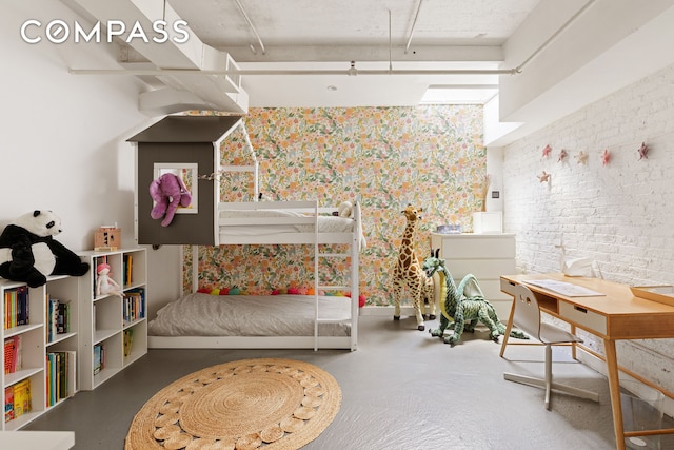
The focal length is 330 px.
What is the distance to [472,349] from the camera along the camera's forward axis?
140 inches

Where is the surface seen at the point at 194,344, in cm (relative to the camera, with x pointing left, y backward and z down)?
(156, -360, 130)

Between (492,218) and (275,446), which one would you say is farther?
(492,218)

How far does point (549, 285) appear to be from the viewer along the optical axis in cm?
282

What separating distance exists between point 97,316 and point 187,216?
4.08 feet

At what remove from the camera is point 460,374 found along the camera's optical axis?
2.97 meters

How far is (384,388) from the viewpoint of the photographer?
2.75 m

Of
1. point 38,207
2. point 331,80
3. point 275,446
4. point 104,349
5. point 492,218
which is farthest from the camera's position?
point 492,218

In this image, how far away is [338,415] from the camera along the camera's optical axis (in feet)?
7.78

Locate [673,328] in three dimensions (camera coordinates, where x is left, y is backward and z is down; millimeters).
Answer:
(-2048, -2010, 628)

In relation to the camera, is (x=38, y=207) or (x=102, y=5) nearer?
(x=102, y=5)

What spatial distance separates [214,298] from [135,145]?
2023 millimetres

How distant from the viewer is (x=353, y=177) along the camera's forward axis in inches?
193

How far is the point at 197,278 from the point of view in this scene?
4707 millimetres

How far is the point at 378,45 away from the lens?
11.8ft

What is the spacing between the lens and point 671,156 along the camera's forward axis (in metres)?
2.47

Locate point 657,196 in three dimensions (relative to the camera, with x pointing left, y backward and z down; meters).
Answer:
(-2.51, -2.58, -0.22)

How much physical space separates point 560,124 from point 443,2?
1964 mm

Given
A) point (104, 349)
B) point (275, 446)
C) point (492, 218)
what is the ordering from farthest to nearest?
point (492, 218)
point (104, 349)
point (275, 446)

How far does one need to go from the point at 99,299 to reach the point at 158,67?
2.22m

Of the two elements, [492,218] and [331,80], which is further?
[492,218]

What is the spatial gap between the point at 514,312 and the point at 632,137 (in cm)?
179

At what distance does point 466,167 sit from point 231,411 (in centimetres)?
435
